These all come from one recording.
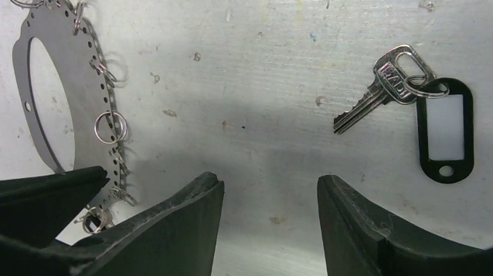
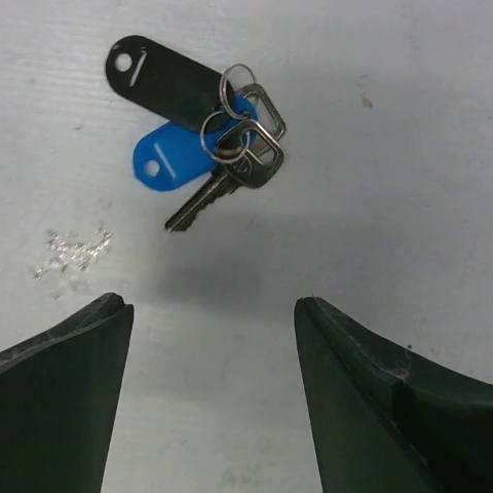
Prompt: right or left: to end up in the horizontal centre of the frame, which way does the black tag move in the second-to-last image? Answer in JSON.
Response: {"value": "left"}

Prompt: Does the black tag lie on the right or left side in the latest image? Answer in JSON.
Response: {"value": "left"}

